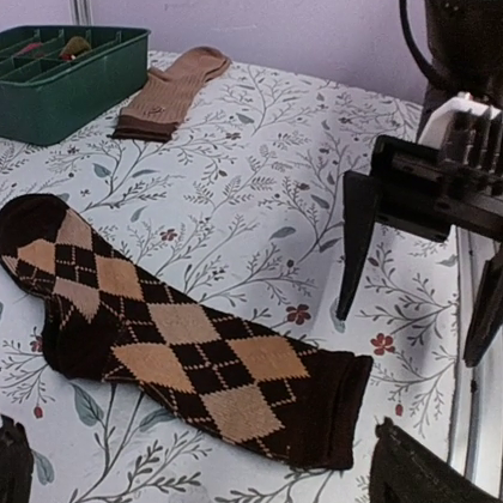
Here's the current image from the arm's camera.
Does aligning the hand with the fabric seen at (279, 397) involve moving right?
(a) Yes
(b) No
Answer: a
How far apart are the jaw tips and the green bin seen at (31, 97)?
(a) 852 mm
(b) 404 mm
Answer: b
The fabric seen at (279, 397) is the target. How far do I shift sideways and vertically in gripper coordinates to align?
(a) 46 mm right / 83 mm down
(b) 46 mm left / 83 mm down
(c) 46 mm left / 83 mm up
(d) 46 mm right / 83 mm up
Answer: a
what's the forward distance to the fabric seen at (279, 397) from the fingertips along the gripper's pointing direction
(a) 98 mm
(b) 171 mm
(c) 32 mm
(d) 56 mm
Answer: a
